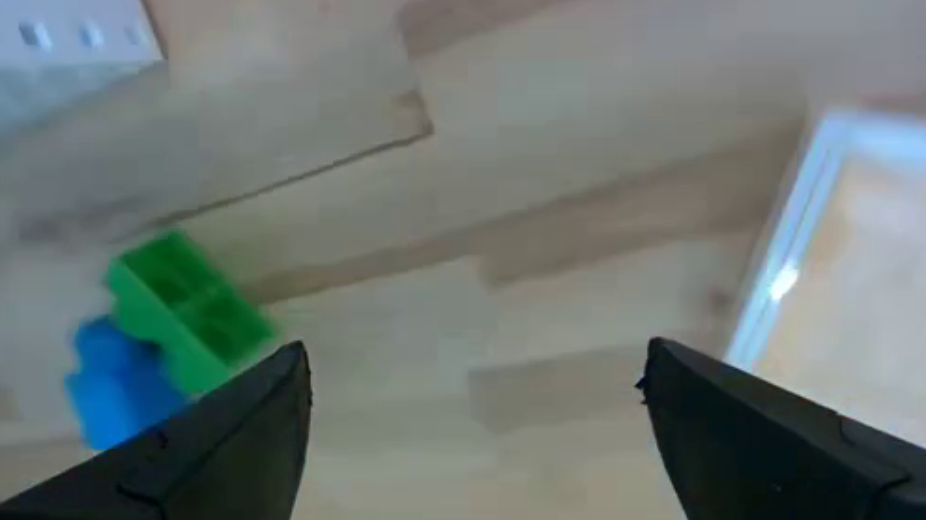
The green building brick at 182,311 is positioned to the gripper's left.
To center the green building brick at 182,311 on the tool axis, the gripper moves 10.8 cm to the left and 4.0 cm down.
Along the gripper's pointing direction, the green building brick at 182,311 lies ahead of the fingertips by 11.7 cm.
